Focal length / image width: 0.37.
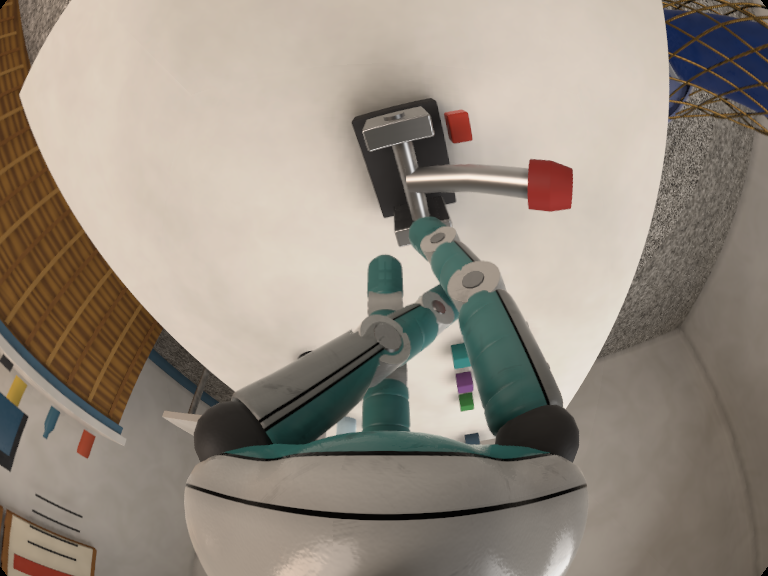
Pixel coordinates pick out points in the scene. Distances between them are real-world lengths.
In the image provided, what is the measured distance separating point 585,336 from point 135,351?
7.009 feet

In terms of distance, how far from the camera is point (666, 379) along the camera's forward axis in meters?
1.585

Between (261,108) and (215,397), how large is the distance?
3.253 meters

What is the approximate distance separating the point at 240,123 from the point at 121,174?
22.1 centimetres

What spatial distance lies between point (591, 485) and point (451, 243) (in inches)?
95.90

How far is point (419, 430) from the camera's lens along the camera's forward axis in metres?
0.825

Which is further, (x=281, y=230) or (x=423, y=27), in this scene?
(x=281, y=230)

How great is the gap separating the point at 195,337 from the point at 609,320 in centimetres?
87.1

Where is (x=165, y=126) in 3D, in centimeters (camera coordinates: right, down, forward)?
(-26.0, -19.2, 23.1)

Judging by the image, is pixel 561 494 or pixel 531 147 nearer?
pixel 561 494

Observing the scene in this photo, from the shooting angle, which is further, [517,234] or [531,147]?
[517,234]

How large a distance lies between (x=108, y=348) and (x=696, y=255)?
4002 millimetres

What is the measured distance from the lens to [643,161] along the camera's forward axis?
9.63 inches

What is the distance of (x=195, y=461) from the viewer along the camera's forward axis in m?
2.099

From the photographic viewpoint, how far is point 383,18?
0.179m

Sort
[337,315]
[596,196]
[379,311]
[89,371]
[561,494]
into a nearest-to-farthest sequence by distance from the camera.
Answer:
1. [561,494]
2. [379,311]
3. [596,196]
4. [337,315]
5. [89,371]

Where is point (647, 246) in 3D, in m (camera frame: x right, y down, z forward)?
(1.619, -0.255, 1.215)

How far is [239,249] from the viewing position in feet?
1.180

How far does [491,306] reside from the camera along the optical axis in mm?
73

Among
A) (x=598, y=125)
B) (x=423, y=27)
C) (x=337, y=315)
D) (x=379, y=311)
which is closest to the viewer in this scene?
(x=379, y=311)

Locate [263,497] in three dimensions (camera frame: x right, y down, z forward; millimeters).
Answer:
(-15, 26, 27)

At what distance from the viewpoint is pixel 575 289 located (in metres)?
0.405

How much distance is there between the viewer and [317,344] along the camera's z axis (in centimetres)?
50.4
